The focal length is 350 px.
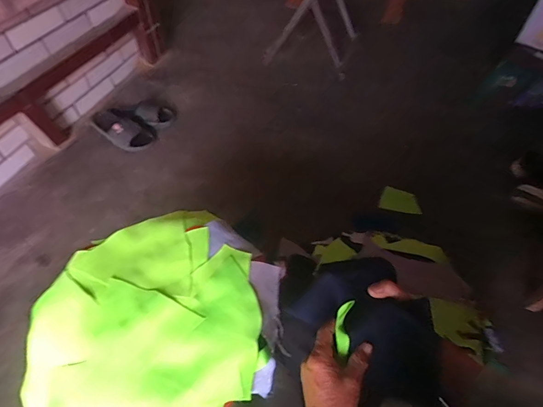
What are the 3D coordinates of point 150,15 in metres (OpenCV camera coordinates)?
(-0.599, -0.929, 1.727)

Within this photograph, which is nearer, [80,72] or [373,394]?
[373,394]

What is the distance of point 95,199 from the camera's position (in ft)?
4.211

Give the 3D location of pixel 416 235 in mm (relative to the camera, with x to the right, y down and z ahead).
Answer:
(678, 147, 1633)

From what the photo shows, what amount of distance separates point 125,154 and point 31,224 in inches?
16.37

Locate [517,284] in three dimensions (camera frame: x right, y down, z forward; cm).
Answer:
(73.0, 23.9, 103.5)

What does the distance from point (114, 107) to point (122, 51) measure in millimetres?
408

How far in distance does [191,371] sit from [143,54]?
1736 millimetres

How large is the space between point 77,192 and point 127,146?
0.877 ft

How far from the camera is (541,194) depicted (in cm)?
121.8

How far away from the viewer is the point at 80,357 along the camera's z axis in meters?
0.453

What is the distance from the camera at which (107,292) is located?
0.505m

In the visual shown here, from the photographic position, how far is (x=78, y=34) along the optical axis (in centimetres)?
140.6

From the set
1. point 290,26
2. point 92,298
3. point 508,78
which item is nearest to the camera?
point 92,298

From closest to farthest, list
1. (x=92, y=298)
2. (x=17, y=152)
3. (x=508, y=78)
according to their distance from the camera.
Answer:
(x=92, y=298)
(x=17, y=152)
(x=508, y=78)

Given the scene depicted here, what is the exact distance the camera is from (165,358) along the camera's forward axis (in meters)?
0.462

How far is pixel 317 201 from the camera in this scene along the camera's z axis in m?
1.580

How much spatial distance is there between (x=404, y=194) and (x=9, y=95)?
4.638 feet

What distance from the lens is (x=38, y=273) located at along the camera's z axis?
1023 mm

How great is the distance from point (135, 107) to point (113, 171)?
0.973 feet

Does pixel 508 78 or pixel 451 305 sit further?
pixel 508 78

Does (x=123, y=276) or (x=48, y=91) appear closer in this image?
(x=123, y=276)

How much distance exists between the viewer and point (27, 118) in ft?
4.064
